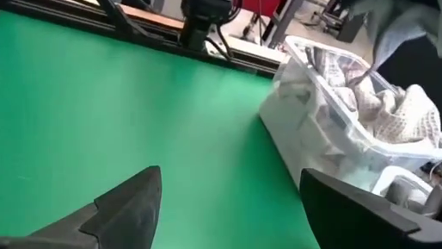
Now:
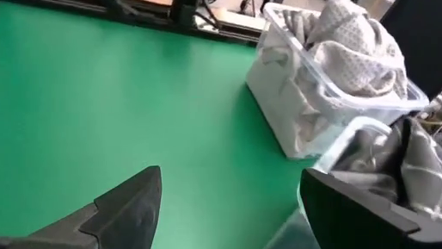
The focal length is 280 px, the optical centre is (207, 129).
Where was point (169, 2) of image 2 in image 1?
[180, 25]
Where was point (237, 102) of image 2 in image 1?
[249, 135]
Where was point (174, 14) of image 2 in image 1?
[184, 37]
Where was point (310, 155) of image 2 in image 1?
hidden
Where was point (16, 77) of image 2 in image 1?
[13, 93]
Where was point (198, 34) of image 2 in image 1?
[208, 60]
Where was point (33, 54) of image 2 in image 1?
[33, 70]
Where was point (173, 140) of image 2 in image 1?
[180, 174]
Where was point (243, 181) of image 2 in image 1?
[256, 226]
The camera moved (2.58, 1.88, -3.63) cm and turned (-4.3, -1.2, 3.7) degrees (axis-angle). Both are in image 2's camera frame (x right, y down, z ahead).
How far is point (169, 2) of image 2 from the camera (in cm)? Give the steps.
Match in image 1: (180, 25)
Lens distortion: small
Corrected for the turn = (180, 25) rotated by (4.3, 1.2, -3.7) degrees = (178, 2)
Disparity in x = 178 − 169 = 9 px, too small to triangulate
Depth ≈ 69.2 cm
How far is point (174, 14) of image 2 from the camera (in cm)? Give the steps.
Match in image 1: (184, 37)
Lens distortion: small
Corrected for the turn = (184, 37) rotated by (4.3, 1.2, -3.7) degrees = (183, 15)
Disparity in x = 183 − 174 = 9 px, too small to triangulate
Depth ≈ 62.6 cm
